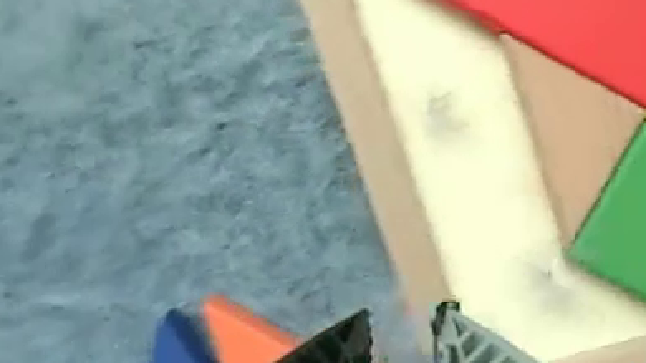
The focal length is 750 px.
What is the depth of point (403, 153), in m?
0.164
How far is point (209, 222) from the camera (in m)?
0.174
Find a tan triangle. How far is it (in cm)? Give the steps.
Position in the image: (583, 123)
Edges: (533, 140), (640, 108)
Size in the image = sqrt((640 - 533)^2 + (140 - 108)^2) = 112 px
True size: about 2.3 cm
Depth = focal length * true size / size in the image = 750 * 2.3 / 112 = 15.4 cm
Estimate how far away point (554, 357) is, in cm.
17.7
